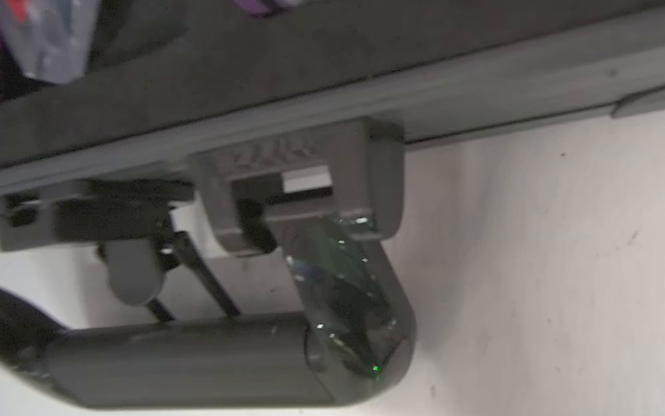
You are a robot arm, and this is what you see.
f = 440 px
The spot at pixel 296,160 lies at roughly 8 cm from the camera.
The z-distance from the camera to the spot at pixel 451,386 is 12 cm.
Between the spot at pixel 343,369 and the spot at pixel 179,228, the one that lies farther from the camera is the spot at pixel 179,228.
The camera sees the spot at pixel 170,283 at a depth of 16 cm.
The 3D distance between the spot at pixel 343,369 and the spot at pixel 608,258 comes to 6 cm.
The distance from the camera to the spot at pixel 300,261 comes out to 9 cm.
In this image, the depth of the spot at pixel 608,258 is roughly 9 cm.
